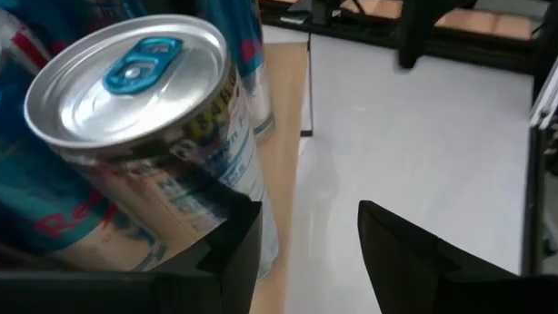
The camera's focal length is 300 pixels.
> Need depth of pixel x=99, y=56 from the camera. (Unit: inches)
The depth is 3.3 in.
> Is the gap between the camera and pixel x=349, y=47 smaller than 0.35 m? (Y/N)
N
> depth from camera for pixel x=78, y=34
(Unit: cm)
Looks like 19.7 cm.
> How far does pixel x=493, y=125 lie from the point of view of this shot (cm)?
The camera is 40.3 cm from pixel x=493, y=125.
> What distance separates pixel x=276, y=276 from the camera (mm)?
Approximately 173 mm.
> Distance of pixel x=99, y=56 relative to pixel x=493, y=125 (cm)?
It's about 47.2 cm.
